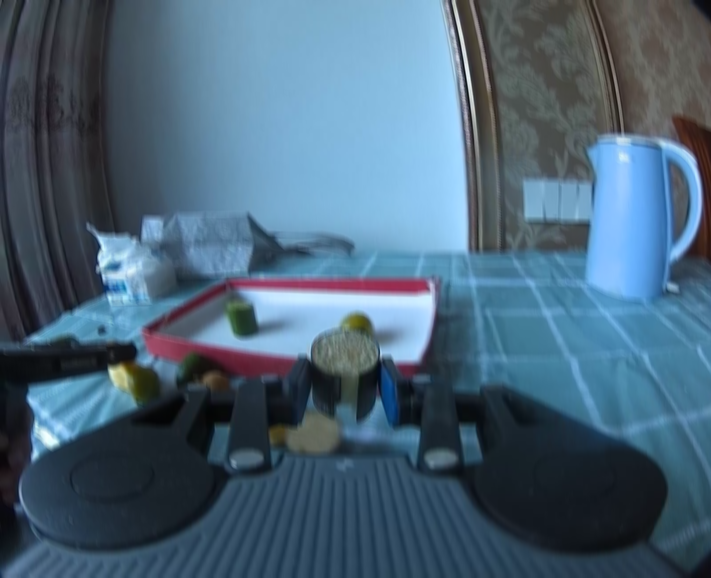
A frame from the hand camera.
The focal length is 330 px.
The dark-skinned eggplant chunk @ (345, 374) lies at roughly one hundred twenty-two millimetres from the camera.
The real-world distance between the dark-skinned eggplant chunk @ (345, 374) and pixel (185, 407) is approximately sixty-three millimetres.
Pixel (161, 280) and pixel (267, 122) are five hundred twenty-two millimetres apart.
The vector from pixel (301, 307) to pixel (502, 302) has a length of two hundred sixty-eight millimetres.
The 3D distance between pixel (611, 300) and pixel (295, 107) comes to eight hundred twenty-four millimetres.
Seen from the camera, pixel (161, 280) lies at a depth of five hundred sixty-four millimetres.
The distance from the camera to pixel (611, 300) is three hundred forty-nine millimetres.
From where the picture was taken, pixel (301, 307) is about four hundred forty-three millimetres away.
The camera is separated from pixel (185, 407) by seventy-four millimetres.
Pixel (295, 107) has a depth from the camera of seven hundred eighty-four millimetres.
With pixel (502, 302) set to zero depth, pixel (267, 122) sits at four hundred twenty-one millimetres.
